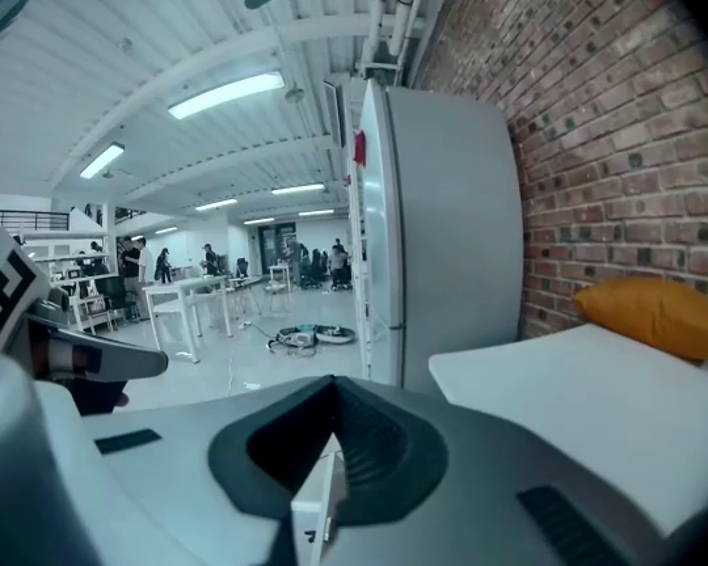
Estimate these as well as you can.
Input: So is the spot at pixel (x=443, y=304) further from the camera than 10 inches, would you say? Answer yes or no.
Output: yes
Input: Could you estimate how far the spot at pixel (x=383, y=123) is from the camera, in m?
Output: ~0.522 metres
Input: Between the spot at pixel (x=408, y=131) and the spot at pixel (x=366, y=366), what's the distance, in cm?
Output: ~122.9 centimetres
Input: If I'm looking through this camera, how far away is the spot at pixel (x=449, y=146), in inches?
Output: ~21.6 inches
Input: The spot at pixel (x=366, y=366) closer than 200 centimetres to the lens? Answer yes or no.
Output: yes
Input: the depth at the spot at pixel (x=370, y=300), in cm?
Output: ~99.2 centimetres
